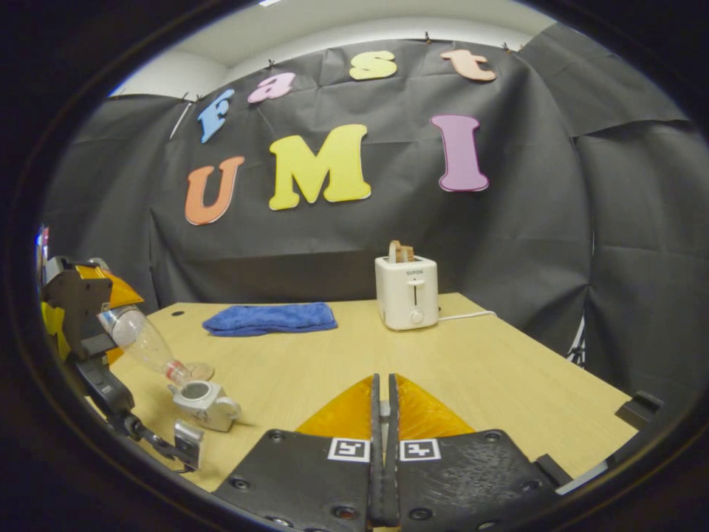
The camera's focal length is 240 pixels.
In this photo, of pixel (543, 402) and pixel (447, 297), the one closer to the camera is pixel (543, 402).
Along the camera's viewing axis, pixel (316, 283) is 786 millimeters out.
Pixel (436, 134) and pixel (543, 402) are 781 millimeters apart.
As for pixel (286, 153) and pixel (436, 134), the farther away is pixel (286, 153).
